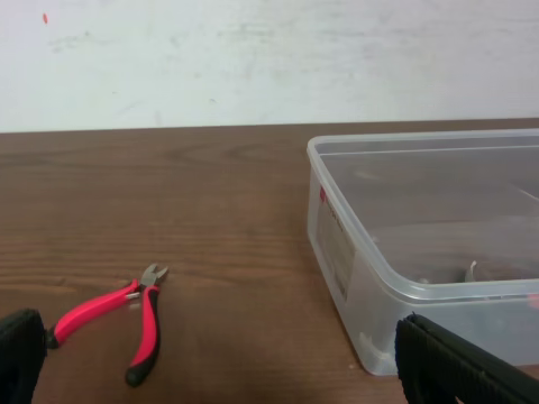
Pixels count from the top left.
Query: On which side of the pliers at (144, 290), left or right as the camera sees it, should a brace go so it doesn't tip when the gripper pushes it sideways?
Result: left
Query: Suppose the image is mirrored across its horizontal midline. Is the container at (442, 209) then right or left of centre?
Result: right
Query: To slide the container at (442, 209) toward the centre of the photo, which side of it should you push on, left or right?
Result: right
